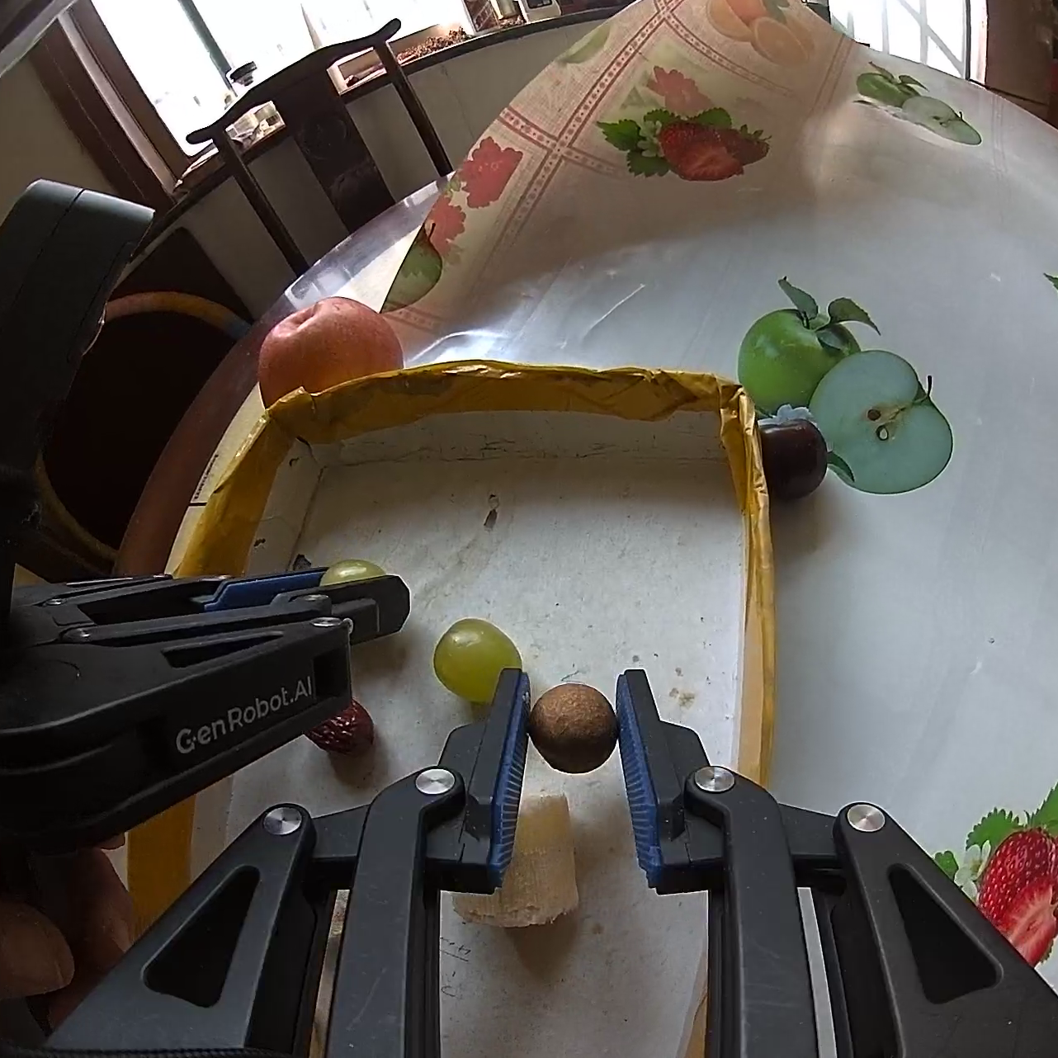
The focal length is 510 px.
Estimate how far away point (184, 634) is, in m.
0.08
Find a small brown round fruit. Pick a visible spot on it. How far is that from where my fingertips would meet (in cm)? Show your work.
Where the fingertips would meet: pixel (572, 694), depth: about 12.9 cm
Small brown round fruit: pixel (571, 720), depth: about 10.7 cm
Forward = object depth - fingertip depth = 10.7 - 12.9 = -2.2 cm
Right of the fingertips: about 0.0 cm
Down from the fingertips: about 0.0 cm
Straight-line distance = sqrt(forward^2 + right^2 + down^2) = sqrt((-2.2)^2 + 0.0^2 + 0.0^2) = 2.2 cm
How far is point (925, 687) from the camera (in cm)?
12.5
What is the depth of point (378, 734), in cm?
15.7
